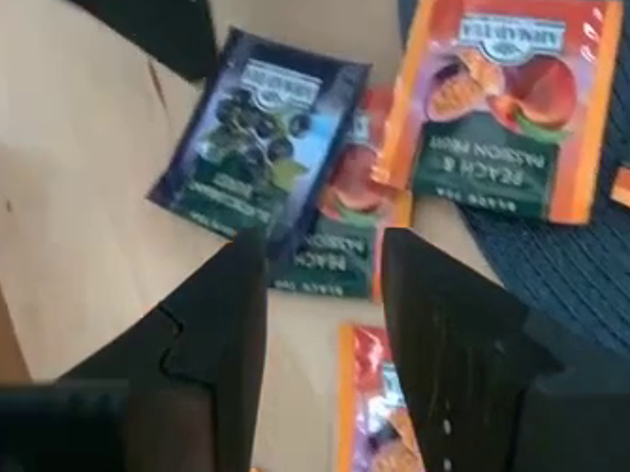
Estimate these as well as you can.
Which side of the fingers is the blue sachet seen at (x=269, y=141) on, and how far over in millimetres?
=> Left: 13 mm.
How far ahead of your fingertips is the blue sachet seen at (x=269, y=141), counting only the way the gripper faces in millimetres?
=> 114 mm.
